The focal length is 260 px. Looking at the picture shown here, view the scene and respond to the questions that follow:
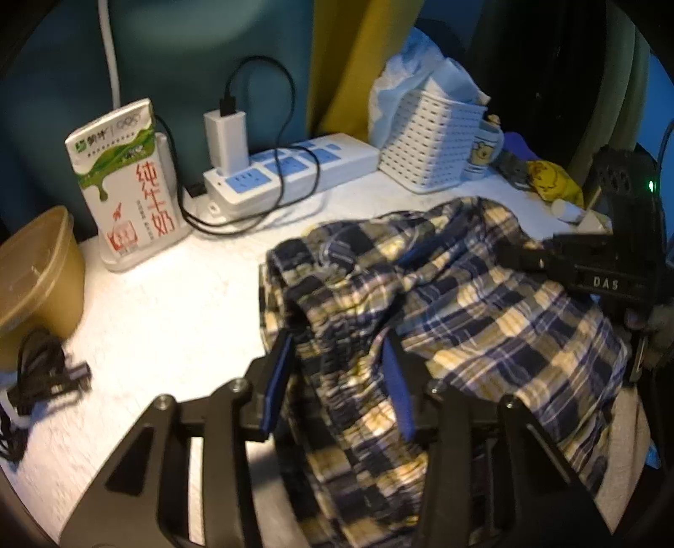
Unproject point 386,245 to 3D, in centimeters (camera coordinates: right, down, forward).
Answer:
(2.8, -1.5, 13.5)

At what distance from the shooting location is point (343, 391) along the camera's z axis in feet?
0.373

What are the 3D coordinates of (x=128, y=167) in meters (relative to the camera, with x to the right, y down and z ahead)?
(-0.136, -0.070, 0.120)

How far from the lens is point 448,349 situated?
0.402ft

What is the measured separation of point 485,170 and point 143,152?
1.345 ft

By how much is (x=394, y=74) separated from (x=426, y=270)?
0.214 metres

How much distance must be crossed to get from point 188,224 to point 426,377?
20.3 cm

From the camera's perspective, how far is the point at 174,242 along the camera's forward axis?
0.184 meters

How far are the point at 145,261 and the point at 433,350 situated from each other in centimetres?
21.7

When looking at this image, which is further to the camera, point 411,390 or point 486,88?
point 486,88

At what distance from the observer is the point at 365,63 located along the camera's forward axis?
202 millimetres

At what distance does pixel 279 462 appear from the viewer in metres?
0.102

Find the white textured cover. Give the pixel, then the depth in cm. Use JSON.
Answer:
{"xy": [169, 316], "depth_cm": 14.7}

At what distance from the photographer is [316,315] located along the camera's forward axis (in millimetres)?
108

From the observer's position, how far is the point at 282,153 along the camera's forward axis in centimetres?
24.3

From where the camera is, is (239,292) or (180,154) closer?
(239,292)

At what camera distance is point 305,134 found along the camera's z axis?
263 millimetres

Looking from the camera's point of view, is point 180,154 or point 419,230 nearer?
point 419,230
